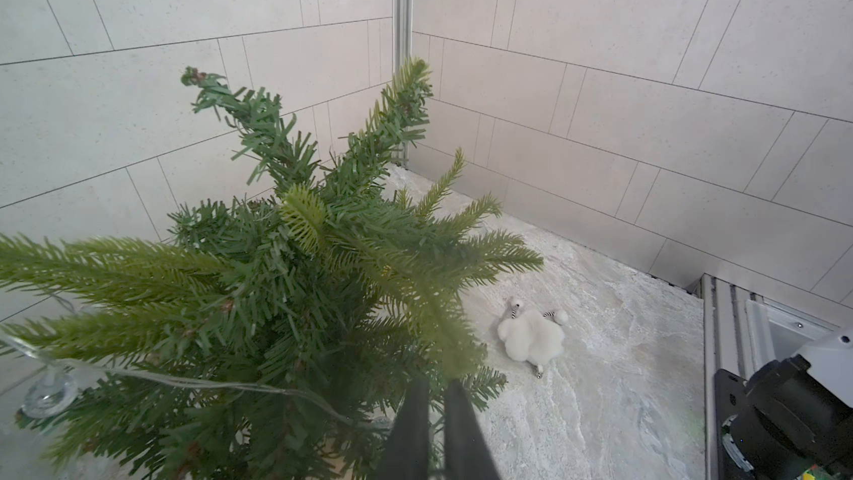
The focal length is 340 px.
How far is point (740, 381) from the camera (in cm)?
46.8
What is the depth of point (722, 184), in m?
0.573
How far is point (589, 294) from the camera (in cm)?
58.7
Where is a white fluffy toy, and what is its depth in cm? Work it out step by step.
Pixel: (533, 338)
Endpoints: (497, 330), (562, 346)
Size in pixels = sqrt((562 - 497)^2 + (346 - 330)^2) = 67 px
Physical size: about 9.3 cm
Depth = focal length * physical size / size in pixels = 340 * 9.3 / 67 = 47.2 cm
